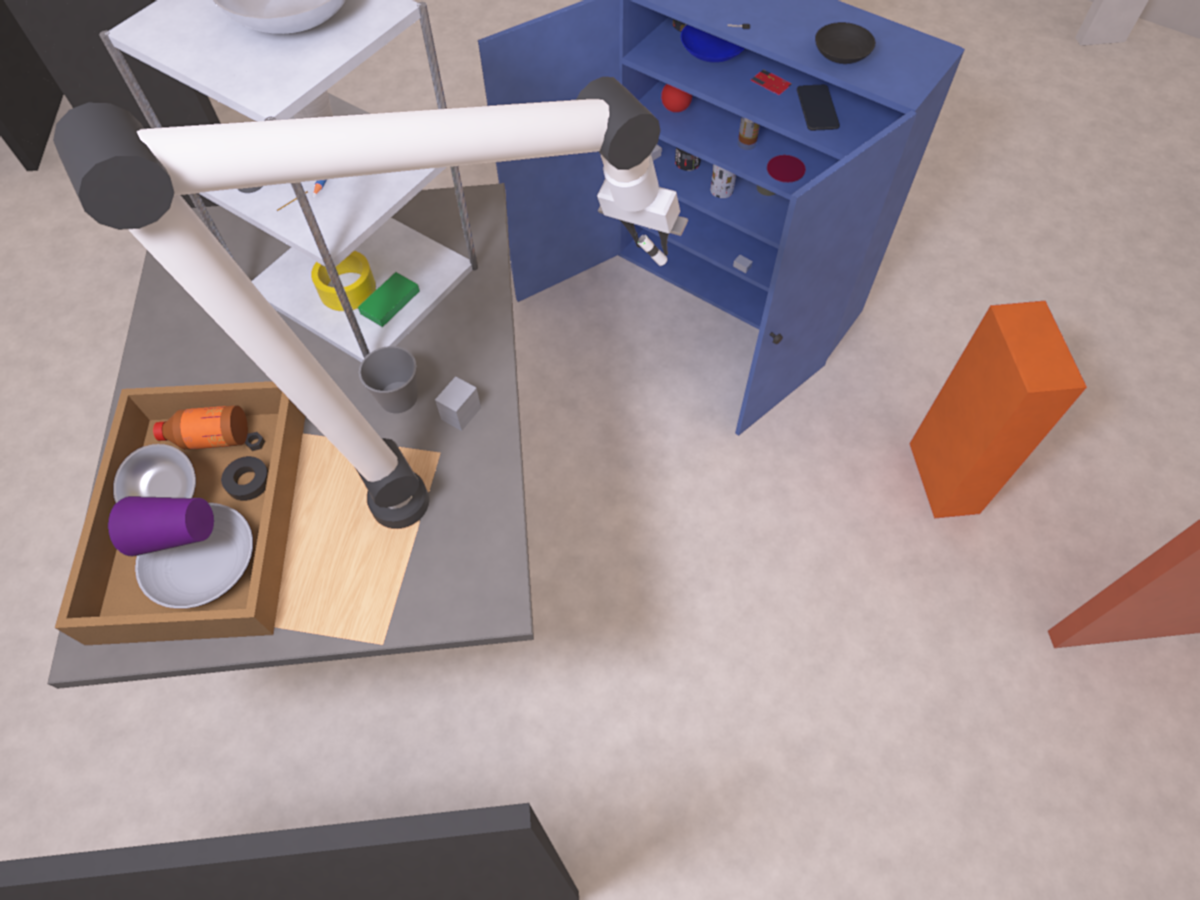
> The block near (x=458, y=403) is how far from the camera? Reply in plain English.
In this image, the depth of the block near (x=458, y=403) is roughly 1.30 meters.
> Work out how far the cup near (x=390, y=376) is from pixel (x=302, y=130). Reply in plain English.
In the real scene, the cup near (x=390, y=376) and pixel (x=302, y=130) are separated by 0.68 meters, point to point.
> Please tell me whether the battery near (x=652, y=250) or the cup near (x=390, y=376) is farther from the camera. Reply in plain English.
Between the battery near (x=652, y=250) and the cup near (x=390, y=376), the greater distance from the camera belongs to the cup.
